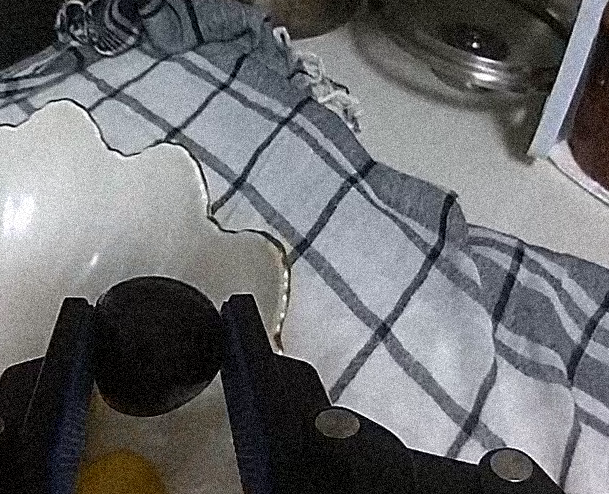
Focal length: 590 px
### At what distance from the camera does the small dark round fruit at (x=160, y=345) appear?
Roughly 4.2 inches

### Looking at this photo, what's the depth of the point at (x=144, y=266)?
Roughly 9.6 inches

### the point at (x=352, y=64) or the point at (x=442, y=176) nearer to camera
The point at (x=442, y=176)

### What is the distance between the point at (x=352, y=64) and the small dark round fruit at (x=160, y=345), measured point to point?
Roughly 14.7 inches

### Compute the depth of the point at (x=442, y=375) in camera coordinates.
Roughly 10.3 inches

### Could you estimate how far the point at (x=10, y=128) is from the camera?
Roughly 9.6 inches

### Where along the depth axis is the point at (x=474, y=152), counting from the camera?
Roughly 15.2 inches

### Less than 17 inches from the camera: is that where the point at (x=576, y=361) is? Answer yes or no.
Yes

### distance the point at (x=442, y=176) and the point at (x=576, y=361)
Roughly 5.7 inches

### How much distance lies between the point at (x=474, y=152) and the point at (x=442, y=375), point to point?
Roughly 7.0 inches

